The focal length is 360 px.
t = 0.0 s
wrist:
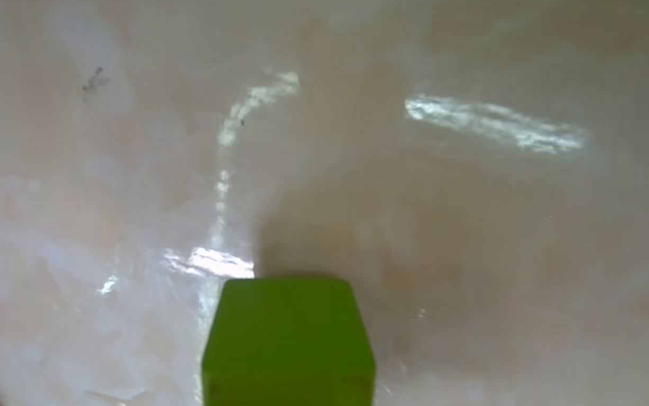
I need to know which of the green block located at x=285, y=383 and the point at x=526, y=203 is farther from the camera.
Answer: The point at x=526, y=203 lies farther out.
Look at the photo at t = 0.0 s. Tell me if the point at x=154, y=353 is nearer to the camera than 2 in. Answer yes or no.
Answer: no
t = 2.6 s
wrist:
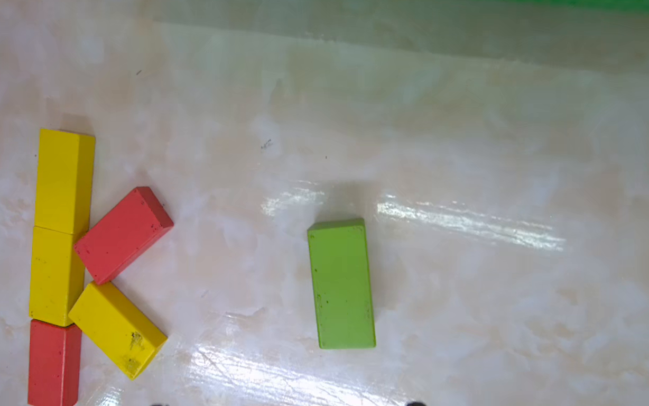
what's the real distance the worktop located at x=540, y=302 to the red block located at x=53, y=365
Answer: About 12.3 in apart.
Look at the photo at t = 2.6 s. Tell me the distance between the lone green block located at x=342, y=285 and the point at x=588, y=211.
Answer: That's roughly 5.4 in.
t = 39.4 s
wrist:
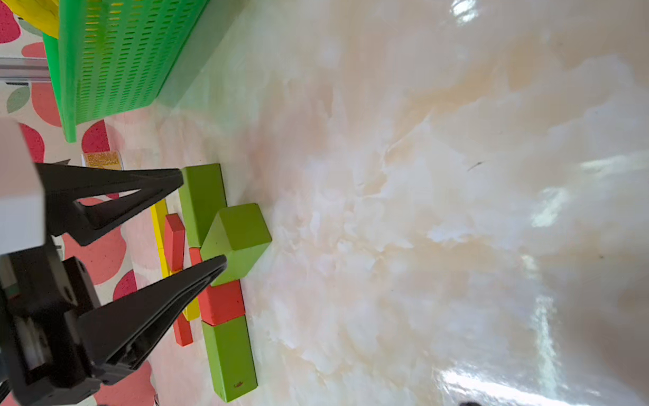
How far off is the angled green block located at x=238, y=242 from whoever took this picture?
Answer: It's about 9.0 in away.
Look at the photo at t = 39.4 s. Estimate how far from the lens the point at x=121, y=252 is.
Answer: The depth is 30.1 in.
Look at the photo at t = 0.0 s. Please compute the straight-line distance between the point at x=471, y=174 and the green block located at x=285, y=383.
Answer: Close to 2.3 in.
